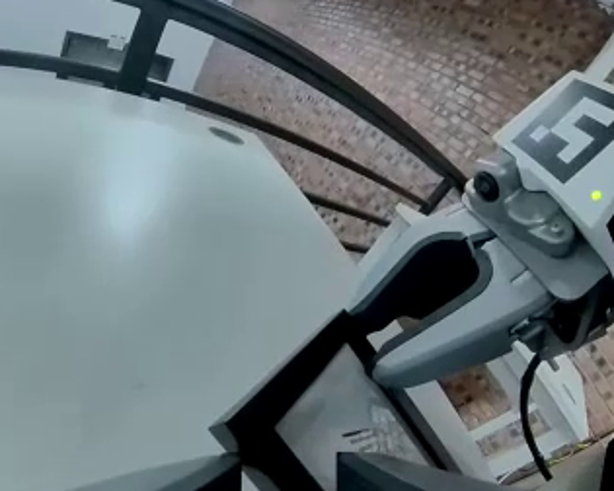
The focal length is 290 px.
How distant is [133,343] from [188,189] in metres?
0.202

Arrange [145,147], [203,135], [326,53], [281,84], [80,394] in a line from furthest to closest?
1. [281,84]
2. [326,53]
3. [203,135]
4. [145,147]
5. [80,394]

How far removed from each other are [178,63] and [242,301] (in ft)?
19.484

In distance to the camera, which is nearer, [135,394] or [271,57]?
[135,394]

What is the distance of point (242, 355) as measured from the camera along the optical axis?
16.9cm

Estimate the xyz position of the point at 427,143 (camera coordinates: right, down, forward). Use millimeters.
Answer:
(487, -430, 1176)

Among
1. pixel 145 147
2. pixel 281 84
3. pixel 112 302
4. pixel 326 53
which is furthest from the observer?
pixel 281 84

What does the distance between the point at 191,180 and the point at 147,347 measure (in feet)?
0.754

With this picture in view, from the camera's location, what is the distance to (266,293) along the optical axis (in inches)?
9.15

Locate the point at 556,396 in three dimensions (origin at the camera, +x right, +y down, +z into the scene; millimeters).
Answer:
(587, 313, 503)

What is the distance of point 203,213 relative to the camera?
0.921ft

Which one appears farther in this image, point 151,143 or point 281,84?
point 281,84

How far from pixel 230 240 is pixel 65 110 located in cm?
31.1

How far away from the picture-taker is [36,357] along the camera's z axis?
0.329ft

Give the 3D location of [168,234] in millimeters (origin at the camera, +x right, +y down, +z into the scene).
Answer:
(-111, -12, 226)

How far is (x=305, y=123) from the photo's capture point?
8.907 feet

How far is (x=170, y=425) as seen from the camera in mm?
111

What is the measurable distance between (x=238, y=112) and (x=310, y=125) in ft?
6.560

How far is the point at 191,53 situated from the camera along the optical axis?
469.2cm

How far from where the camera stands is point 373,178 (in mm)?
1210

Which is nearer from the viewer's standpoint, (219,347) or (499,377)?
(219,347)

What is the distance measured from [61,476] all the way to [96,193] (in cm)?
21.8

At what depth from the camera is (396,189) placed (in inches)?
52.08
